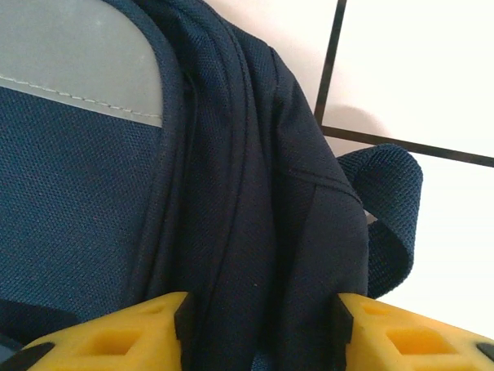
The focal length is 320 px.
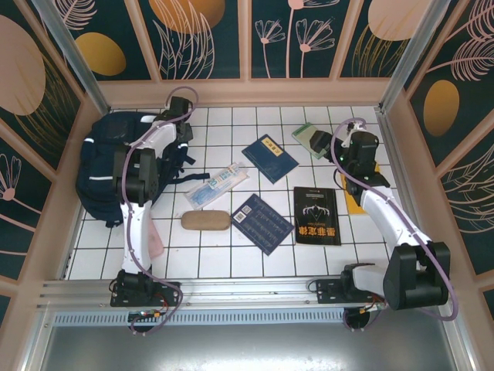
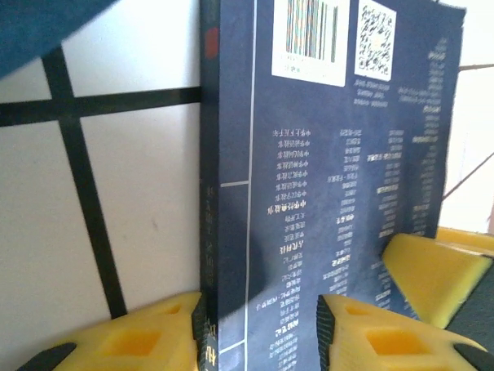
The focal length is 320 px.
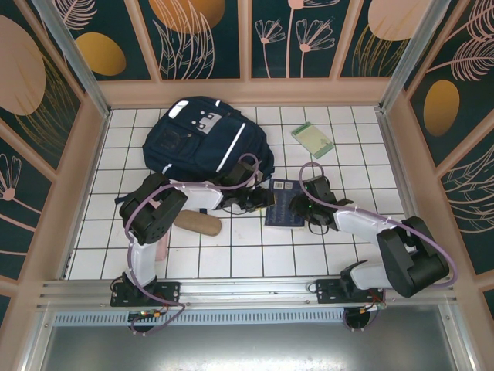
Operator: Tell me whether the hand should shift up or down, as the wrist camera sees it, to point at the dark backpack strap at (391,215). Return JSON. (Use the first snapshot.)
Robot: {"answer": "up"}
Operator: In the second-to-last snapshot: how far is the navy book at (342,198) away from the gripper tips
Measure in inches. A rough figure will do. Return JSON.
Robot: {"answer_in": 2}
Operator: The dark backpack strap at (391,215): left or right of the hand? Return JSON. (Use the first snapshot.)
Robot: {"answer": "right"}
